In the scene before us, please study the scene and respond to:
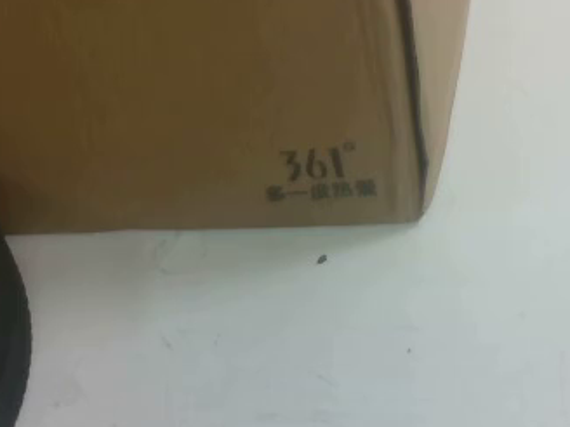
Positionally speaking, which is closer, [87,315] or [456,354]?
[456,354]

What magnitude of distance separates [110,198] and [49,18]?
0.072m

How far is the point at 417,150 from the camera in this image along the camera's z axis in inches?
12.86

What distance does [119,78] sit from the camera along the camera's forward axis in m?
0.322

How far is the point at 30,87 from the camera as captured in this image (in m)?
0.331

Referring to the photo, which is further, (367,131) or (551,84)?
(551,84)

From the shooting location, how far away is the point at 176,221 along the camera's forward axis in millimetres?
361

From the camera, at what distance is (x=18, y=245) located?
375 millimetres

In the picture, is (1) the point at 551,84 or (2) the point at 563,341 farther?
(1) the point at 551,84

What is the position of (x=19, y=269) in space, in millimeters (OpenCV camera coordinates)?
(-92, 20, 364)

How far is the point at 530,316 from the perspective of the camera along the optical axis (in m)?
0.300

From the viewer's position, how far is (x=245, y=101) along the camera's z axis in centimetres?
31.9

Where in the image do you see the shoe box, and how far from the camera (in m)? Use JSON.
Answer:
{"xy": [115, 51], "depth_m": 0.315}

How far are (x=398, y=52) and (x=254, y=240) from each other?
0.280 ft

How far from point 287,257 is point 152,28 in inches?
3.37

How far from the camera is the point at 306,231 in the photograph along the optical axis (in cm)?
34.9

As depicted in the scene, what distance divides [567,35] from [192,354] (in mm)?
201

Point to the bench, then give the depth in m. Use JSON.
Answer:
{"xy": [548, 259], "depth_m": 0.317}

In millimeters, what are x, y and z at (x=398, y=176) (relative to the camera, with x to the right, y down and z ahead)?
(36, -12, 330)
